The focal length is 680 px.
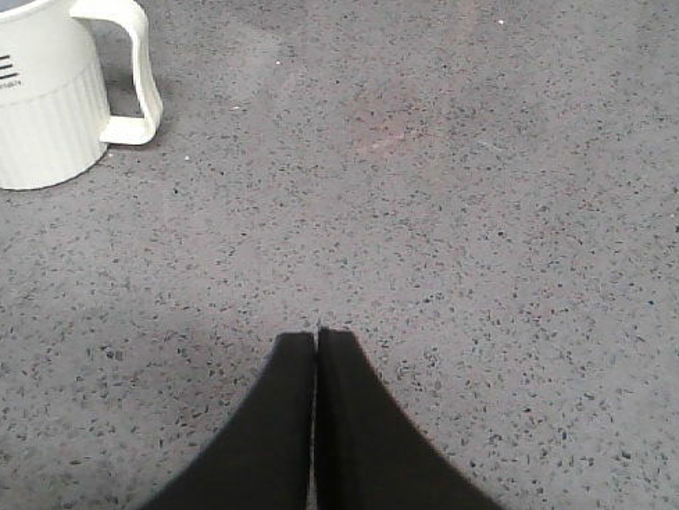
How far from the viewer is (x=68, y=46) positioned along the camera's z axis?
290mm

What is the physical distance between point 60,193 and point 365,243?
15.2 cm

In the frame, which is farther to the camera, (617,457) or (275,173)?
(275,173)

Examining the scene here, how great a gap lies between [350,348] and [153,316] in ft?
0.661

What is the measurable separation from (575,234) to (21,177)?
0.873 ft

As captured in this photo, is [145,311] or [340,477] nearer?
[340,477]

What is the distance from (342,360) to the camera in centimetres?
10.0

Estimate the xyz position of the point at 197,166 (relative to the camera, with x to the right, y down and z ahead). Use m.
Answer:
(-0.073, -0.046, 0.349)

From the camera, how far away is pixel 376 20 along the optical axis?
1.448 ft

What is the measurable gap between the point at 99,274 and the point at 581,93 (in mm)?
286

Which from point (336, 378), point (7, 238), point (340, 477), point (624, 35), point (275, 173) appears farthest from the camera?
point (624, 35)

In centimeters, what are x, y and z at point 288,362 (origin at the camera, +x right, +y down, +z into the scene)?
(-0.8, 1.6, 10.1)

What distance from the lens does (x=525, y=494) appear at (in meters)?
0.252

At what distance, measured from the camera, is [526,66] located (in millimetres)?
416

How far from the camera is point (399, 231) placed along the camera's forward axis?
328 millimetres

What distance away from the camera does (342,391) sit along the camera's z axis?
0.091 metres

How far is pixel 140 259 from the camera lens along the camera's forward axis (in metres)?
0.309

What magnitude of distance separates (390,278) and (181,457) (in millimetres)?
117

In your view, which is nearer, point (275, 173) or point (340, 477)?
point (340, 477)

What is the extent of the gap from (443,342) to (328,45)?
0.719 feet

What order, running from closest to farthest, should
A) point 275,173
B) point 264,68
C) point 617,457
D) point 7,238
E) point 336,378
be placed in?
point 336,378
point 617,457
point 7,238
point 275,173
point 264,68

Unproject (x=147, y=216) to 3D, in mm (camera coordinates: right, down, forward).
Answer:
(-92, -19, 325)

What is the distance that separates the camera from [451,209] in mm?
339
